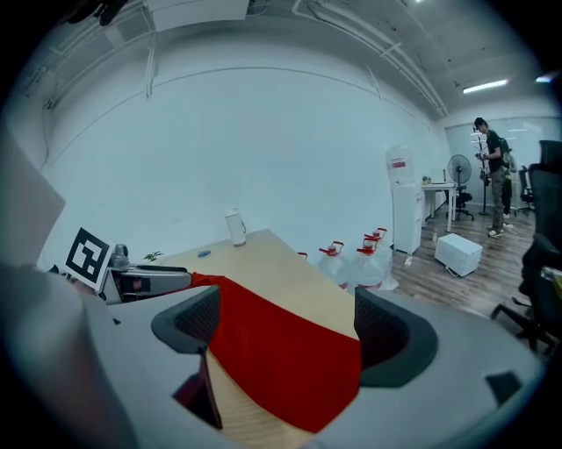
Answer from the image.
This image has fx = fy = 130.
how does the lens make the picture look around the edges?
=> curved, with dark corners
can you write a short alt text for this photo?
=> a fisheye view from a gripper over a table in a white-walled workspace, with people standing in the background.
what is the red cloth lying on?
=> the light wooden table
What is the depth value of point x=166, y=229 (inches)? Number only.
=> 28.7
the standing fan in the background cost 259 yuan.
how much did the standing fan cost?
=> the standing fan cost 259 yuan.
